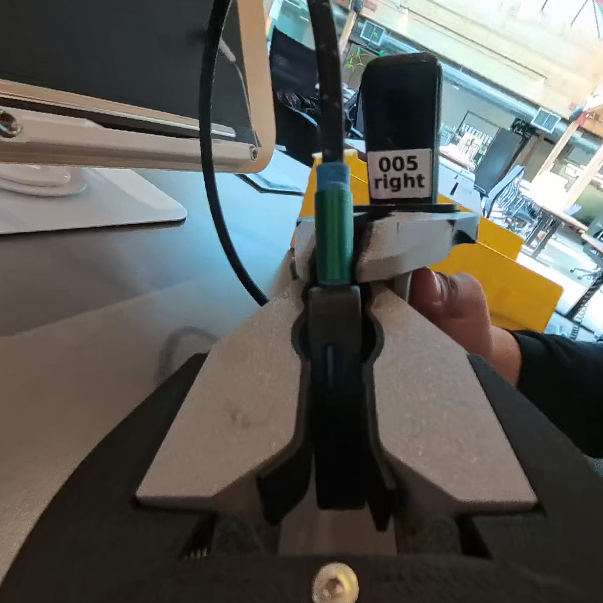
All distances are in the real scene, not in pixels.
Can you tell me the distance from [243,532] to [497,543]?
0.038 metres

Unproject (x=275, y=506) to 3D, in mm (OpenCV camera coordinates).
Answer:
(-4, 38, 72)

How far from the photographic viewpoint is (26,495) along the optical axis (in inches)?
6.10

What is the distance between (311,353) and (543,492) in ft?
0.189

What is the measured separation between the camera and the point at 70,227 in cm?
31.2

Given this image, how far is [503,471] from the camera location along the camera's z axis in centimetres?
6.4

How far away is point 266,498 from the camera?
6.9cm

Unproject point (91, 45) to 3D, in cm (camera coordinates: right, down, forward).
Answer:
(-11.6, -14.4, 24.3)

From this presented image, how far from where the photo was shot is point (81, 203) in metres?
0.349

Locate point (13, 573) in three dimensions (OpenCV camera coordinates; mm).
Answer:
(-39, 38, 58)

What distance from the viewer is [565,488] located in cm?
6.0

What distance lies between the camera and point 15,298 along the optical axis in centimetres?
23.7

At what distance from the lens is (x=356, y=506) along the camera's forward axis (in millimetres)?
100

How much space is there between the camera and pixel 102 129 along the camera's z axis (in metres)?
0.231

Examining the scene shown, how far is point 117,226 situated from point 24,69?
143 mm
